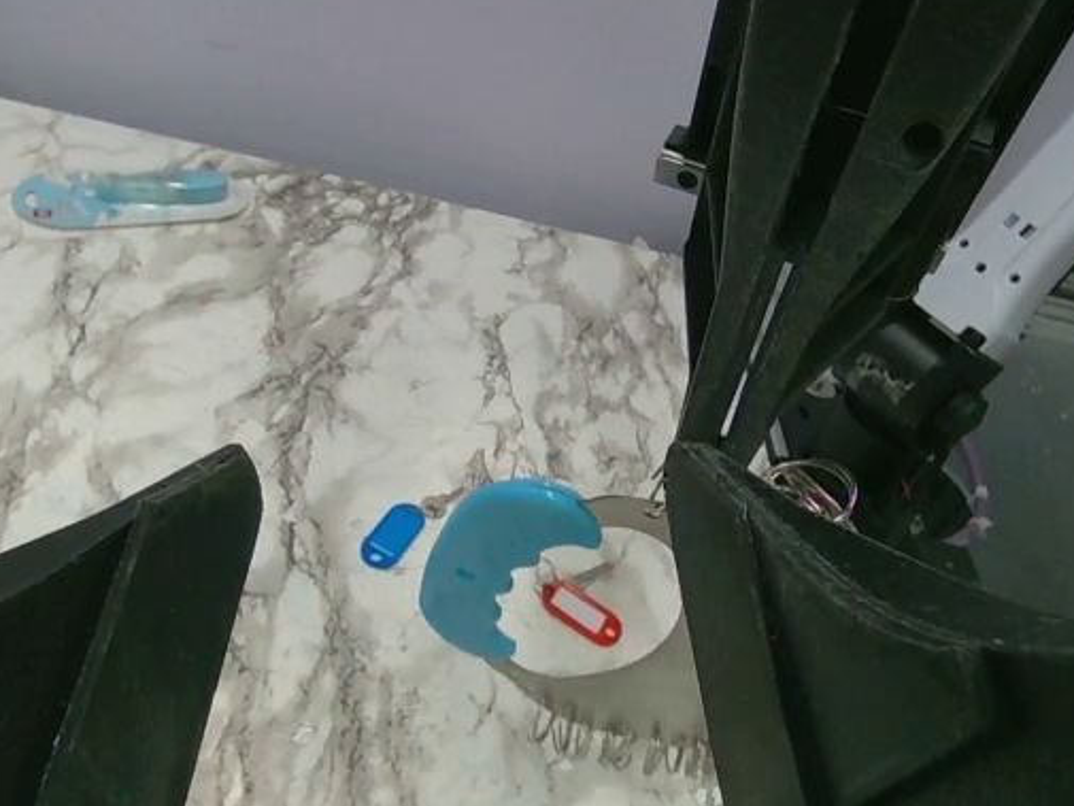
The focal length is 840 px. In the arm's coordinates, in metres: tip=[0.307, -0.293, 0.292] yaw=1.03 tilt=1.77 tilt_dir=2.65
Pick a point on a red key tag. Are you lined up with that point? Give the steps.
Red key tag: pixel (566, 600)
Spot straight below the gripper: below the image
Offset right in the image ≈ 0.103 m
Offset up in the image ≈ 0.175 m
Image right, in the arm's axes = (cos(yaw), sin(yaw)) = (cos(1.03), sin(1.03)) = (0.515, 0.857)
Image up, in the arm's axes = (-sin(yaw), cos(yaw)) = (-0.857, 0.515)
Move = offset right × image right + offset up × image up = 0.103 × (0.515, 0.857) + 0.175 × (-0.857, 0.515) = (-0.097, 0.178) m
Goal = tip + move = (0.307, -0.293) + (-0.097, 0.178) = (0.210, -0.115) m
Length of the move = √((-0.097)² + 0.178²) = 0.203 m
Lined up (within 0.02 m)? 0.203 ≥ 0.02, so no
